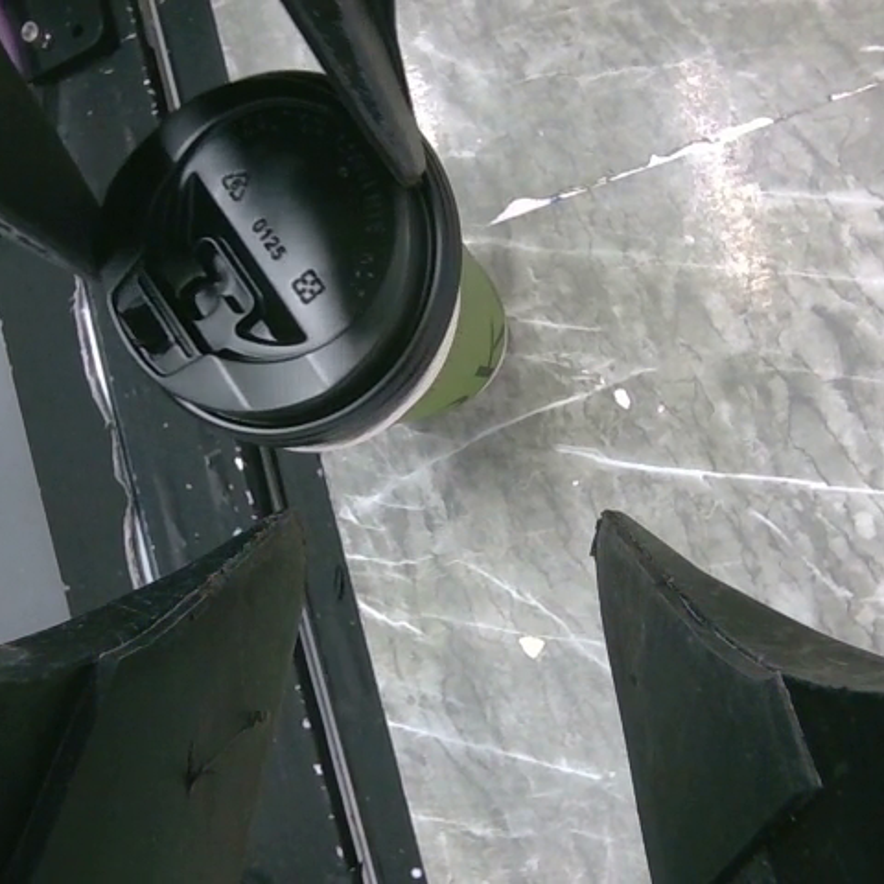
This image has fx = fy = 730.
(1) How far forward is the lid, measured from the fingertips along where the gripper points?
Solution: 5.1 cm.
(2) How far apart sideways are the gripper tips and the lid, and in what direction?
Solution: Left by 3.9 cm.
